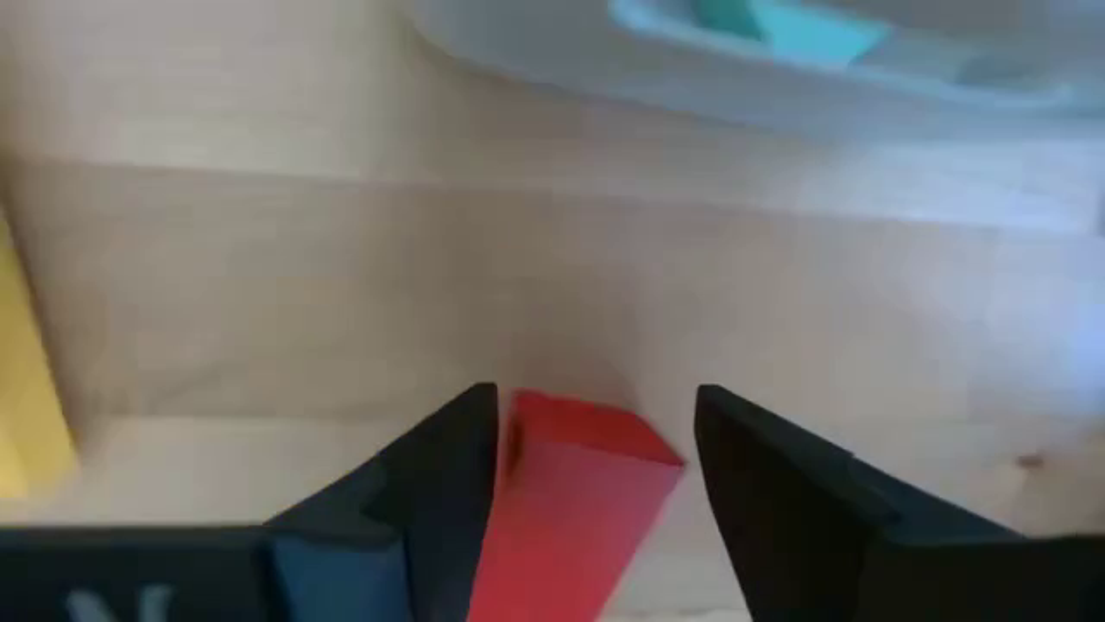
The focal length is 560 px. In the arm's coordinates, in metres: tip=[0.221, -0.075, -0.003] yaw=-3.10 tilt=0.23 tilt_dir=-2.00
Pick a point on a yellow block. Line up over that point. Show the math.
Yellow block: at (31, 406)
Going straight down, the gripper lands at: (593, 382)
Error right in the picture ≈ -0.109 m
Error up in the picture ≈ 0.000 m
Picture right, in the arm's axes = (cos(yaw), sin(yaw)) = (cos(-3.10), sin(-3.10)) = (-0.999, -0.042)
Picture up, in the arm's axes = (-sin(yaw), cos(yaw)) = (0.042, -0.999)
Move = error right * picture right + error up * picture up = -0.109 * (-0.999, -0.042) + 0.000 * (0.042, -0.999) = (0.109, 0.005) m
Target = tip + move = (0.221, -0.075) + (0.109, 0.005) = (0.330, -0.070) m
Distance to move = sqrt(0.109^2 + 0.005^2) = 0.109 m
Already lined up (within 0.02 m)? 0.109 >= 0.02, so no
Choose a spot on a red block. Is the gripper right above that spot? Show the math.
Red block: at (579, 501)
Going straight down, the gripper lands at: (593, 382)
Error right in the picture ≈ -0.007 m
Error up in the picture ≈ -0.016 m
Picture right, in the arm's axes = (cos(yaw), sin(yaw)) = (cos(-3.10), sin(-3.10)) = (-0.999, -0.042)
Picture up, in the arm's axes = (-sin(yaw), cos(yaw)) = (0.042, -0.999)
Move = error right * picture right + error up * picture up = -0.007 * (-0.999, -0.042) + (-0.016) * (0.042, -0.999) = (0.006, 0.016) m
Target = tip + move = (0.221, -0.075) + (0.006, 0.016) = (0.227, -0.059) m
Distance to move = sqrt(0.006^2 + 0.016^2) = 0.017 m
Lined up (within 0.02 m)? 0.017 < 0.02, so yes
